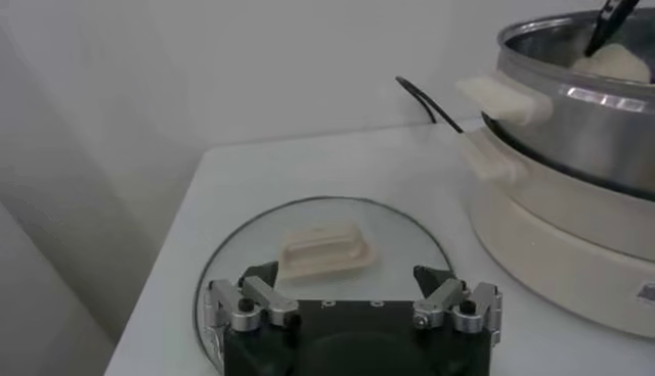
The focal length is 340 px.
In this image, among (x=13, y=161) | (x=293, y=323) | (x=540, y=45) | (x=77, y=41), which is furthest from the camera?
(x=13, y=161)

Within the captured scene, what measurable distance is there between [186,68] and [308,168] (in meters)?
0.264

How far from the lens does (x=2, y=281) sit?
1.652 feet

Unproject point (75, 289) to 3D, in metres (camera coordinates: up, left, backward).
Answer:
(-0.244, 0.618, -0.810)

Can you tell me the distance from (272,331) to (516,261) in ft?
0.946

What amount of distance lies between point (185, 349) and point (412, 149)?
17.61 inches

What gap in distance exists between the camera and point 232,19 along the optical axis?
0.529 m

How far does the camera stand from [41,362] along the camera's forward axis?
1.793ft

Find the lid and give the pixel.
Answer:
[317,220]

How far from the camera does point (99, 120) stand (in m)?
0.591

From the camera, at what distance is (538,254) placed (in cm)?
31.4

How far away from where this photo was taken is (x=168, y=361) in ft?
1.011

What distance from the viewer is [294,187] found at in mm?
513

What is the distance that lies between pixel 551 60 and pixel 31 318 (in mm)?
830

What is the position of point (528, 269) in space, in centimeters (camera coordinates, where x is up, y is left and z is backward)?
(-7.8, -19.6, -32.9)

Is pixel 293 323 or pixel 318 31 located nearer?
pixel 293 323

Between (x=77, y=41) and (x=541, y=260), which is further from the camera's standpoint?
(x=77, y=41)

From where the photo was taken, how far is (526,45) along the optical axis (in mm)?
364
